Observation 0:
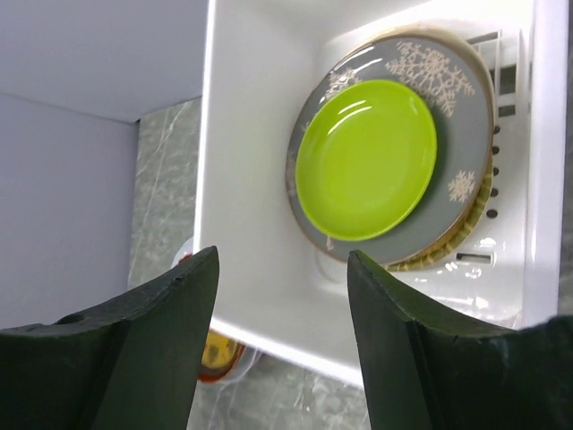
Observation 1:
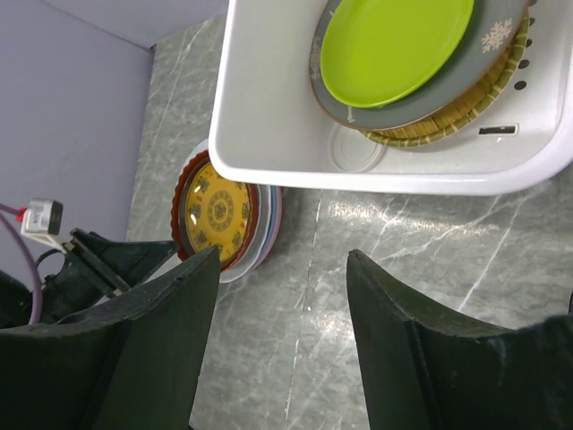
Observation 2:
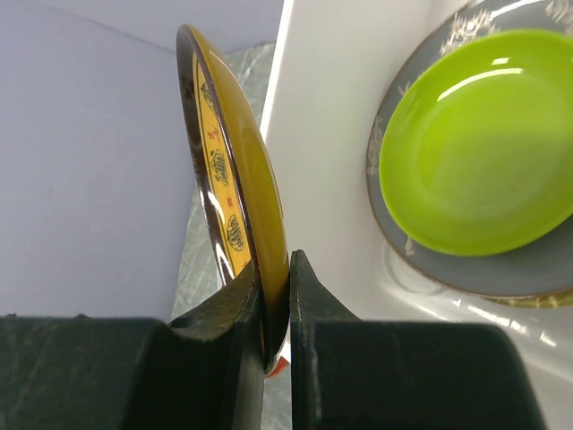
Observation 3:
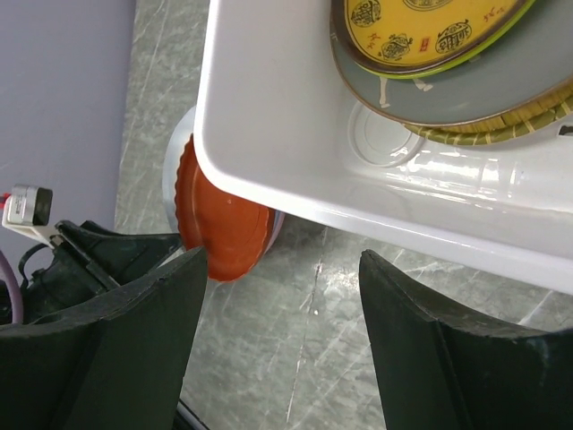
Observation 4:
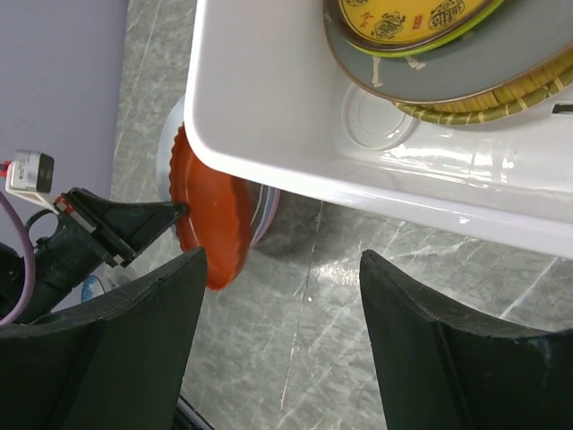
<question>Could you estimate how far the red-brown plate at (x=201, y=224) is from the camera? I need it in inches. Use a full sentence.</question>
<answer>By my estimate, the red-brown plate at (x=201, y=224) is 16.4 inches from the camera.</answer>
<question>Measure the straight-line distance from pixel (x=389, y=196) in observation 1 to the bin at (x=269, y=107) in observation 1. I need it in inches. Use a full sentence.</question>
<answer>Taking depth into account, pixel (x=389, y=196) in observation 1 and the bin at (x=269, y=107) in observation 1 are 6.3 inches apart.</answer>
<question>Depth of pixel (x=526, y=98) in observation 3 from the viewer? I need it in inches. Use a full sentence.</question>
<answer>Pixel (x=526, y=98) in observation 3 sits 7.6 inches from the camera.</answer>
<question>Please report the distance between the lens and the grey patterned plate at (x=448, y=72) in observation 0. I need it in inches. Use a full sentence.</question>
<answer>Looking through the camera, the grey patterned plate at (x=448, y=72) in observation 0 is about 11.2 inches away.</answer>
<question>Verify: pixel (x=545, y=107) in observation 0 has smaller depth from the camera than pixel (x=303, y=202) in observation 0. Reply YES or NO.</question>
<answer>YES.</answer>
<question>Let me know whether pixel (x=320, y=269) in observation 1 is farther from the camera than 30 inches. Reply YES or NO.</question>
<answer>NO.</answer>
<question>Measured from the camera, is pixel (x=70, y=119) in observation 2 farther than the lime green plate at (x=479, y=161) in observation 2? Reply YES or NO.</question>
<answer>YES.</answer>
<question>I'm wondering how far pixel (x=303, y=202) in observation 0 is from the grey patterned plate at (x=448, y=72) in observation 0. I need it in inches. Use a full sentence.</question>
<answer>The estimated distance from pixel (x=303, y=202) in observation 0 to the grey patterned plate at (x=448, y=72) in observation 0 is 6.9 inches.</answer>
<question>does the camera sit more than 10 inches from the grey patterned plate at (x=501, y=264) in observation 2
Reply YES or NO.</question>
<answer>NO.</answer>
